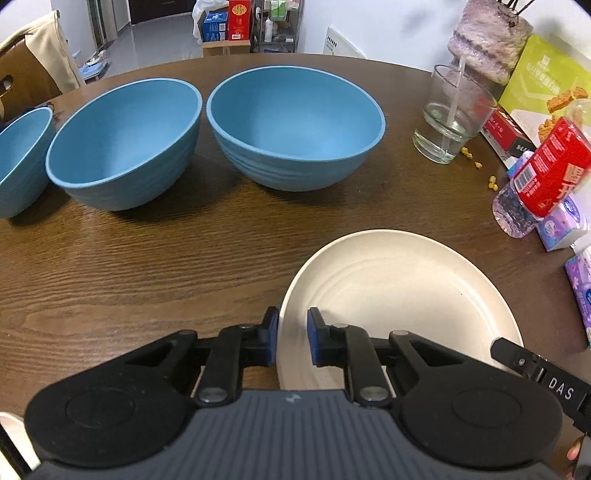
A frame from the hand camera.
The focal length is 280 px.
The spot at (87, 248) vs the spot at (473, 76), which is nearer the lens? spot at (87, 248)
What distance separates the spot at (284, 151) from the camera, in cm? 27.0
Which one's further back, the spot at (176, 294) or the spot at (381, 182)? spot at (381, 182)
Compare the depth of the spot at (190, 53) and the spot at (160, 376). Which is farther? spot at (190, 53)
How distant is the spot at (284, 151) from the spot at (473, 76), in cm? 38.7
